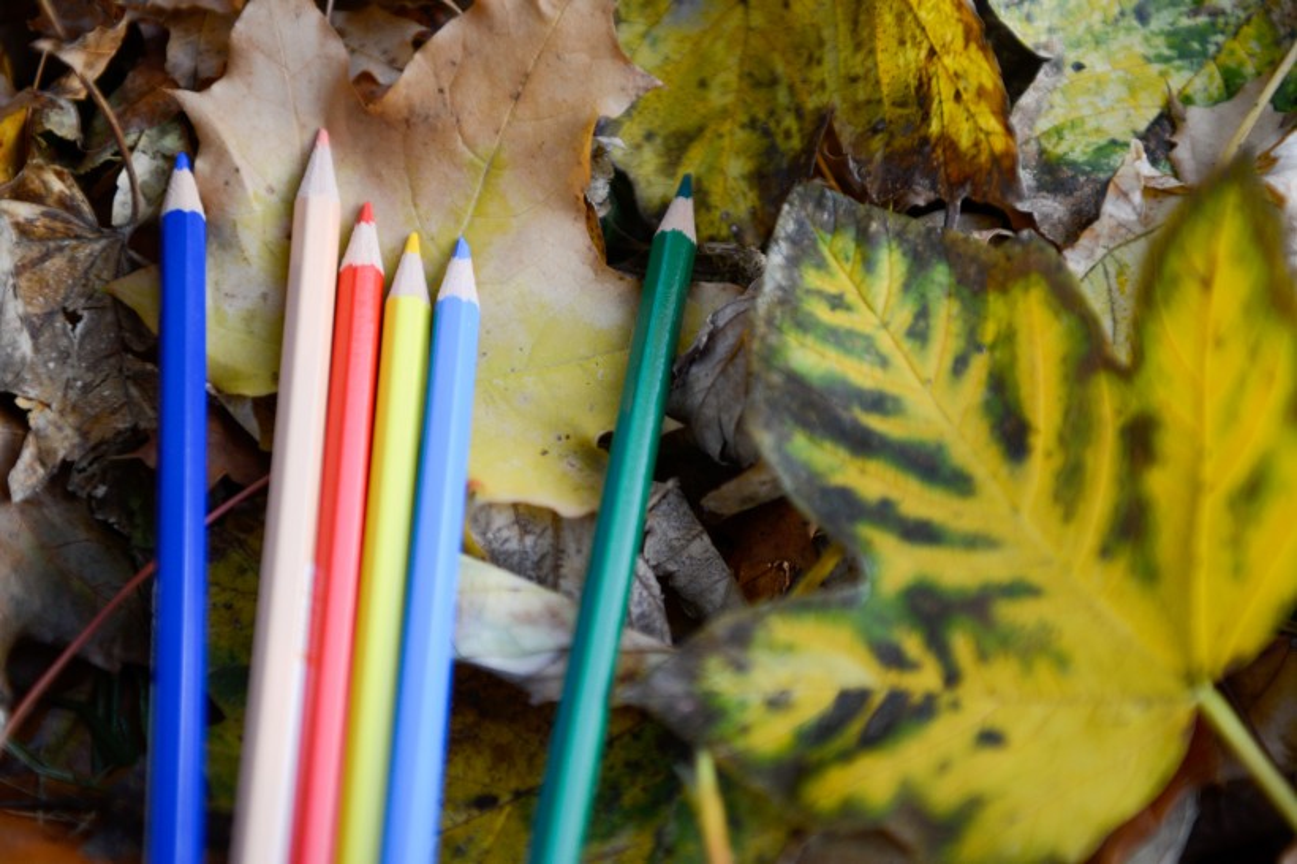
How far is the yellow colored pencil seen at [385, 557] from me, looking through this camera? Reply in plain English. Roughly 27.9 cm.
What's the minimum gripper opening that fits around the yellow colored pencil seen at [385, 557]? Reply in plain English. Looks like 0.7 cm.
